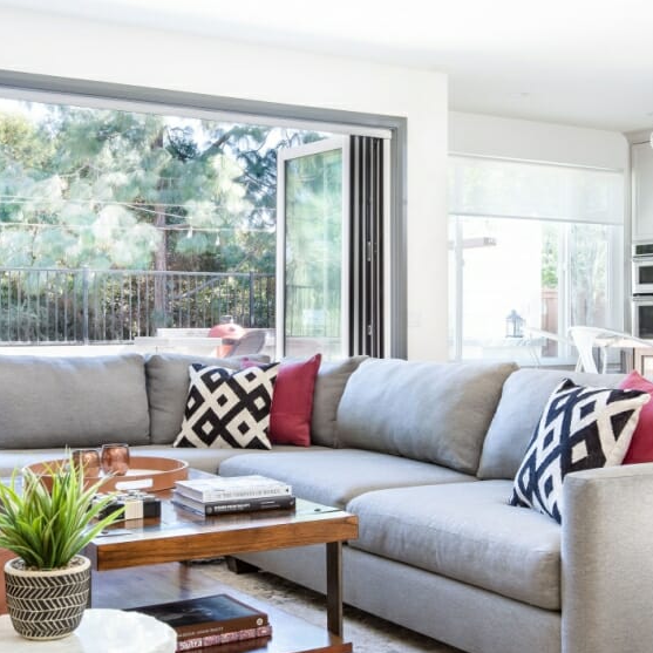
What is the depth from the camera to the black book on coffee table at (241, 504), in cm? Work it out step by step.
Edge pixels: (173, 504), (296, 504)
Physical size parallel to the image plane ≈ 31.6 cm
Size in the image = 296 − 173 = 123 px
Focal length ≈ 1030 px
Distance = focal length × physical size / size in the image = 1030 × 31.6 / 123 = 264.6 cm
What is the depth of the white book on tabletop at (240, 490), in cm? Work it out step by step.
Edge pixels: (173, 493), (285, 483)
Physical size parallel to the image plane ≈ 29.3 cm
Size in the image = √((285 − 173)² + (493 − 483)²) = 112 px
Distance = focal length × physical size / size in the image = 1030 × 29.3 / 112 = 269.5 cm
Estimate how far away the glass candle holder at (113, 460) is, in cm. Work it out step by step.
Edge pixels: (114, 443), (114, 477)
Physical size parallel to the image plane ≈ 10.2 cm
Size in the image = 477 − 443 = 34 px
Distance = focal length × physical size / size in the image = 1030 × 10.2 / 34 = 309.0 cm
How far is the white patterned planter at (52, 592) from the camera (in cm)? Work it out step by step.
Edge pixels: (5, 596), (90, 596)
Physical size parallel to the image plane ≈ 13.0 cm
Size in the image = 90 − 5 = 85 px
Distance = focal length × physical size / size in the image = 1030 × 13.0 / 85 = 157.5 cm
